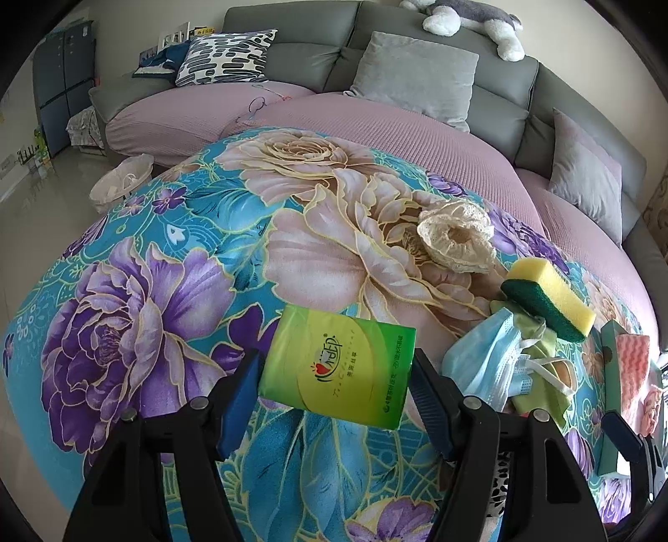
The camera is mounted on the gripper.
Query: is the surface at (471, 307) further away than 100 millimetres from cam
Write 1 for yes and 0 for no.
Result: 1
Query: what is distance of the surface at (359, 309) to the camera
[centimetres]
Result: 19.6 centimetres
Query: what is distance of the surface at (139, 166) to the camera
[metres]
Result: 0.588 metres
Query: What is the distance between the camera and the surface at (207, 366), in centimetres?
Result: 15.0 centimetres
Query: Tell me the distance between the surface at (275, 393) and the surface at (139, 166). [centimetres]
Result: 89.1 centimetres
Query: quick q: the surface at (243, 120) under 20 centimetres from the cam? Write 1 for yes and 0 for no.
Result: 0
